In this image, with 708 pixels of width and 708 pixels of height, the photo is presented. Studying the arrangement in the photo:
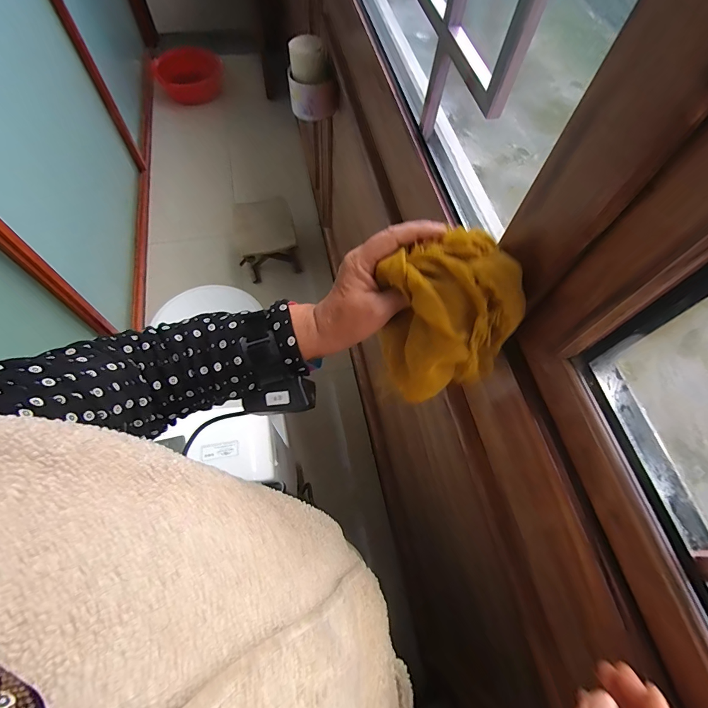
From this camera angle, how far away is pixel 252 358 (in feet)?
1.143

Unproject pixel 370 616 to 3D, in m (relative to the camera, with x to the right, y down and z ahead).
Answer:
(0.015, 0.229, 0.328)

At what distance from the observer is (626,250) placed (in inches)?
9.94

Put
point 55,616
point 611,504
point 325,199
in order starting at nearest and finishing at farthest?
point 55,616, point 611,504, point 325,199

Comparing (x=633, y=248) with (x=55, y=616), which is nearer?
(x=55, y=616)

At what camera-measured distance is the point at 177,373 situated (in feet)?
1.127

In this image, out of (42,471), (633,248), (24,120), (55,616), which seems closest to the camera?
(55,616)

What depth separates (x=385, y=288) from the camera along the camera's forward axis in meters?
0.328

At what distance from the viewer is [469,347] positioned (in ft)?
1.003

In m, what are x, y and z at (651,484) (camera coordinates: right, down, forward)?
(0.222, 0.097, 0.280)

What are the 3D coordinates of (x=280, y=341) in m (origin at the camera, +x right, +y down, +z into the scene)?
(-0.068, -0.013, 0.345)

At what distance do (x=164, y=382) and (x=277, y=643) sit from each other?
0.233 m

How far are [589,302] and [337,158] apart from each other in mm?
1211

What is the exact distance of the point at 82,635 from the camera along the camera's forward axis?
147 millimetres

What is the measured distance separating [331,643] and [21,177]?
1127mm

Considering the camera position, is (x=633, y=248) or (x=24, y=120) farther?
(x=24, y=120)

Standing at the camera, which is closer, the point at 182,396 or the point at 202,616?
the point at 202,616

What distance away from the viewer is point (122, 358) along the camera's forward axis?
31.8cm

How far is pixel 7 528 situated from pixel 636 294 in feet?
1.205

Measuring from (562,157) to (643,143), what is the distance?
0.225ft

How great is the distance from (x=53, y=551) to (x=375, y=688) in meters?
0.256

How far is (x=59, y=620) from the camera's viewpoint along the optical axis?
14.4 centimetres

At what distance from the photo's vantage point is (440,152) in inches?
19.95
